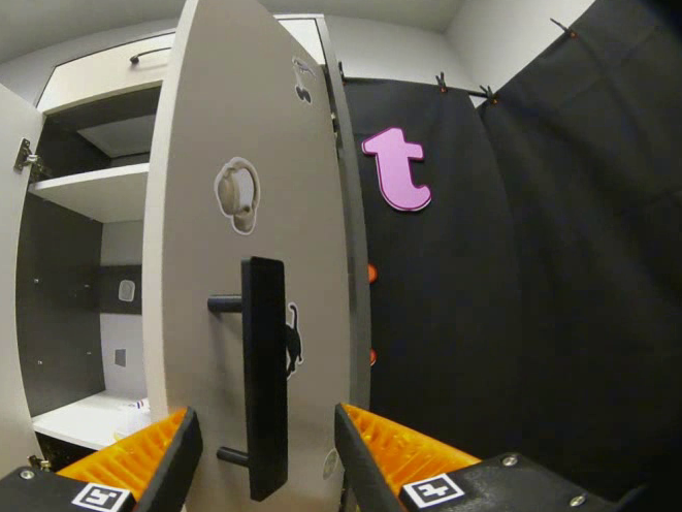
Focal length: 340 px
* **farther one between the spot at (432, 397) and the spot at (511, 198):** The spot at (511, 198)
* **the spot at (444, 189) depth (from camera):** 0.924m
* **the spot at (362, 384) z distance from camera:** 0.339m
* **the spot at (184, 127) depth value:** 0.144m
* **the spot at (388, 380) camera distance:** 0.788m
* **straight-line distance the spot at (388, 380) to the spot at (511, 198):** 0.723m
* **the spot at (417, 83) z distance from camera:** 1.008m
